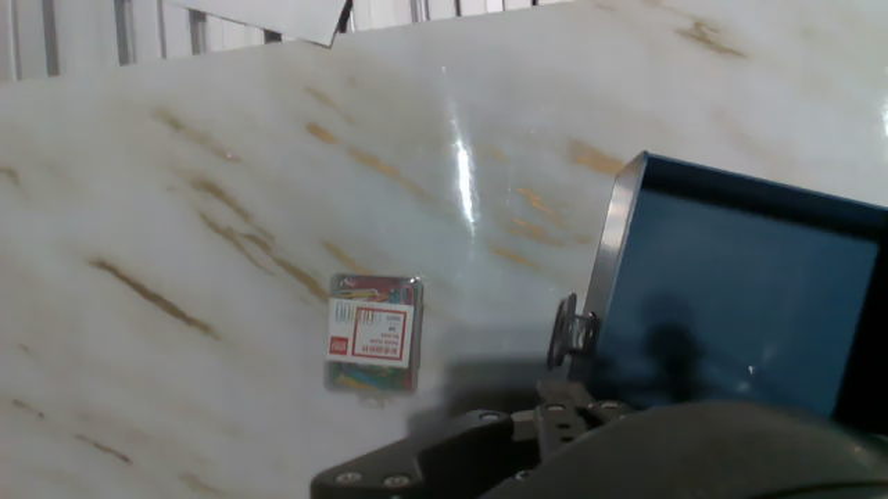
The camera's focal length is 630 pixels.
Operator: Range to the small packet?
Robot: ~38.6 cm
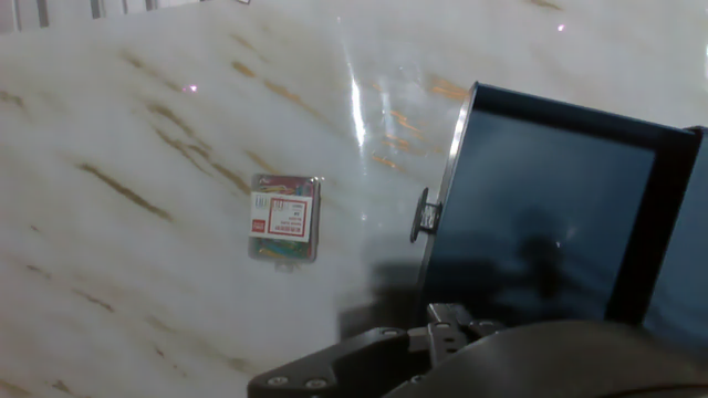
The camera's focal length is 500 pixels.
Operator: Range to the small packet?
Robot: ~39.5 cm
